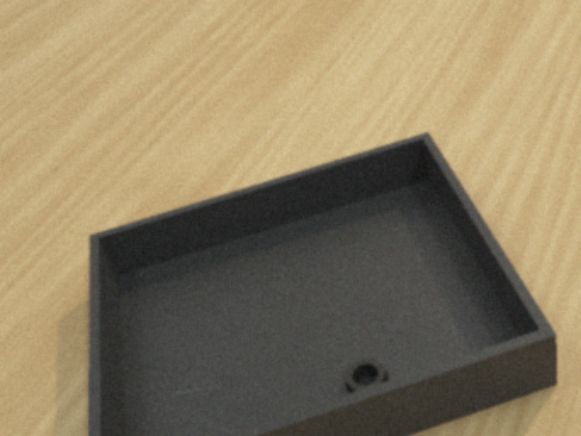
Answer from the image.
<question>Give me the range from the camera to the point at column 106, row 214. A rough figure will do. Tell me briefly.</question>
<answer>Around 28cm.</answer>
<question>Please verify whether the lens is less than 36cm from the nut located at column 364, row 370. Yes or no?</question>
<answer>yes</answer>
<question>Can you tell how far the point at column 12, row 167 is from the camera? A rough figure will do. Tell me briefly.</question>
<answer>32cm from the camera.</answer>
<question>Of the point at column 196, row 167 and the point at column 479, row 316, which is a longer way from the camera? Answer in a sentence.</question>
<answer>That's the point at column 196, row 167.</answer>
<question>Find the depth of the tray located at column 294, row 326. A rough figure will do. Tell me briefly.</question>
<answer>Looks like 21cm.</answer>
<question>Find the distance between the nut located at column 364, row 370 and the tray located at column 294, row 326. A rough figure will do. Tell me briefly.</question>
<answer>Roughly 3cm in a straight line.</answer>
<question>Tell me whether the point at column 203, row 229 is closer to the camera than the point at column 11, row 92. Yes or no?</question>
<answer>yes</answer>
<question>I'm checking: the point at column 260, row 192 further than 10cm from the camera? Yes or no?</question>
<answer>yes</answer>
